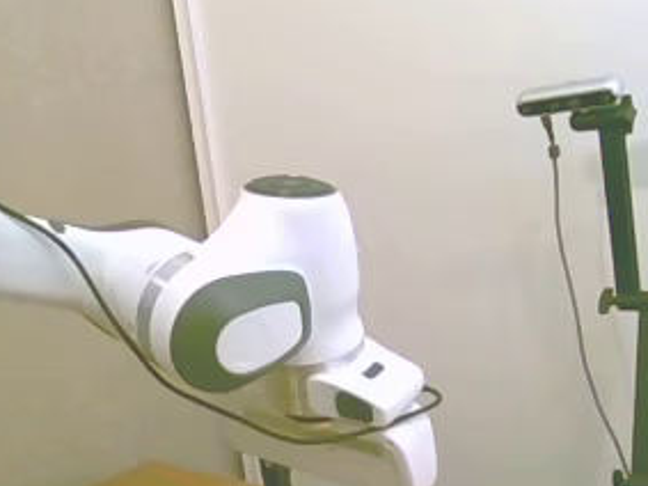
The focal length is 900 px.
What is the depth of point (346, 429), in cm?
71.6
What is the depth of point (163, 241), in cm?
66.0
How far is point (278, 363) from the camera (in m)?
0.62
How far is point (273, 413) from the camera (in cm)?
76.0
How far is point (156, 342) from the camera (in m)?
0.61
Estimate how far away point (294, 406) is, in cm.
69.9
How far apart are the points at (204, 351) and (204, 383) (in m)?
0.03
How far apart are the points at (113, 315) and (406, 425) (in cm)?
23.4
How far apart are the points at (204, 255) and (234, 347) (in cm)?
6.8
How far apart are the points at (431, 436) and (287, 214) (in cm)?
21.2
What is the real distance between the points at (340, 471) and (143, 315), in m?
0.22
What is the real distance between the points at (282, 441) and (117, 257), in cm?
21.5
